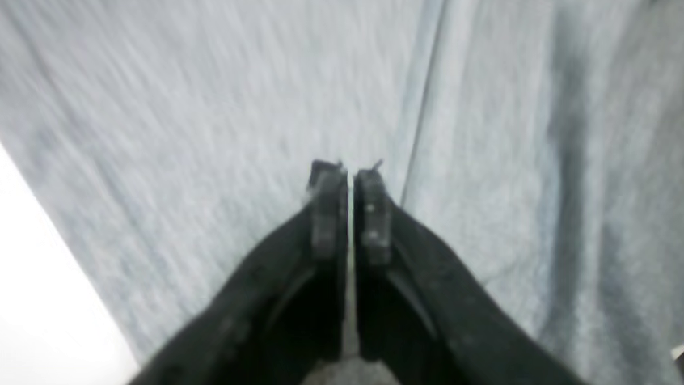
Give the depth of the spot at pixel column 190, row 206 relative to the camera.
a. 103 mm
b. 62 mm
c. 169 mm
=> c.
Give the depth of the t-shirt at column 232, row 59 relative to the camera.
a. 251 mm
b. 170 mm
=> b.
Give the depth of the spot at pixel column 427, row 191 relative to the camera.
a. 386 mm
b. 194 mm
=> b.
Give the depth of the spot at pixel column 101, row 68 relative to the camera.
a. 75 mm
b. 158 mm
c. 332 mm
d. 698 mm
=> b.
